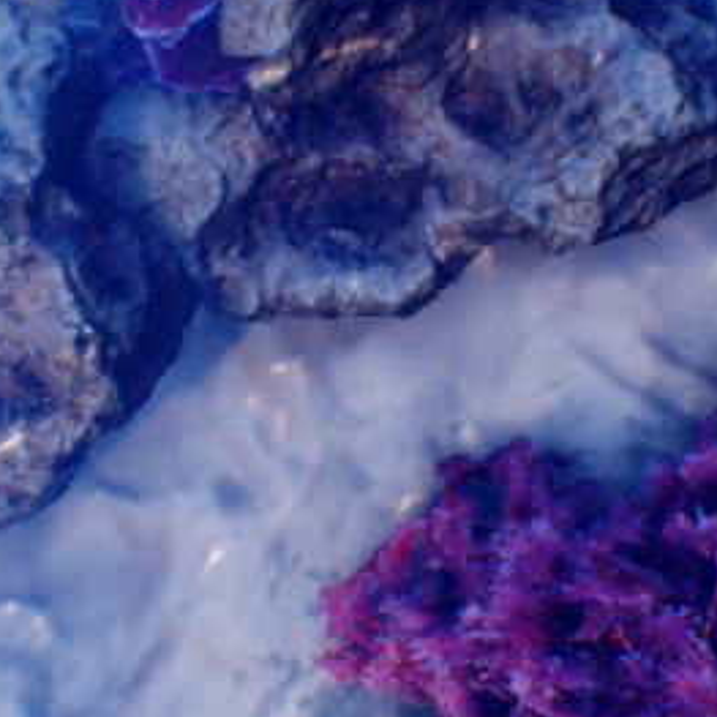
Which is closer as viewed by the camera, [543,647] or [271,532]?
[543,647]

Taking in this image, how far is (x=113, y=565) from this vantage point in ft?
18.8

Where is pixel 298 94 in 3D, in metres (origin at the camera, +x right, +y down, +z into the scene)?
(-0.32, -1.35, 4.34)

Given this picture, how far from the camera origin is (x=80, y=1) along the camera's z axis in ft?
19.1

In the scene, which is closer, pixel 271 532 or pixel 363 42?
pixel 363 42

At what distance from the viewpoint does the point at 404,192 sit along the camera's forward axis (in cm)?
496

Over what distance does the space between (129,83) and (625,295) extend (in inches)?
123

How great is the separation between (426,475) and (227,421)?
156cm

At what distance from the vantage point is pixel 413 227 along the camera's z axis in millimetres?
4793

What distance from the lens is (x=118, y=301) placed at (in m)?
4.98

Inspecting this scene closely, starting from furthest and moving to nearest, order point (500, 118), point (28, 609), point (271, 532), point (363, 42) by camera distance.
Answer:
1. point (28, 609)
2. point (271, 532)
3. point (500, 118)
4. point (363, 42)

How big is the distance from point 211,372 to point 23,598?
2035mm

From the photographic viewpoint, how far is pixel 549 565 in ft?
12.6

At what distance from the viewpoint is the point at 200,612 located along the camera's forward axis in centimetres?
522

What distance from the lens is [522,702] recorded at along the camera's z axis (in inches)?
143

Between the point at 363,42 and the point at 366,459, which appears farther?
the point at 366,459

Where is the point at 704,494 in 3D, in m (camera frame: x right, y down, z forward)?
(1.47, 0.58, 3.93)

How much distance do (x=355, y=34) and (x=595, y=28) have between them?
3.64 ft

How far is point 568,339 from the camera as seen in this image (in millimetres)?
4465

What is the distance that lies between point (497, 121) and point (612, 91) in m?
0.64

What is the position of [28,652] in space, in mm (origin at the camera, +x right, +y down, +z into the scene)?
(-2182, 1921, 5684)

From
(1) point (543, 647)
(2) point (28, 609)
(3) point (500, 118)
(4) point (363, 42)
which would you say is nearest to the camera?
(1) point (543, 647)

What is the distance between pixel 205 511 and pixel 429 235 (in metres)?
2.26
